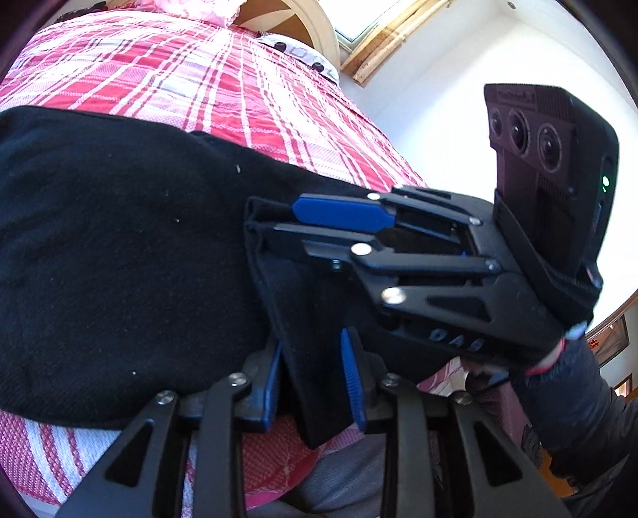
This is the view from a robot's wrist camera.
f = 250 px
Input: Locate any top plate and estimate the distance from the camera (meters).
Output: I'd need a view that shows the top plate, and this one doesn't.
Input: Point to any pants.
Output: (307,350)
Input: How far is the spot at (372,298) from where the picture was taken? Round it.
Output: approximately 0.08 meters
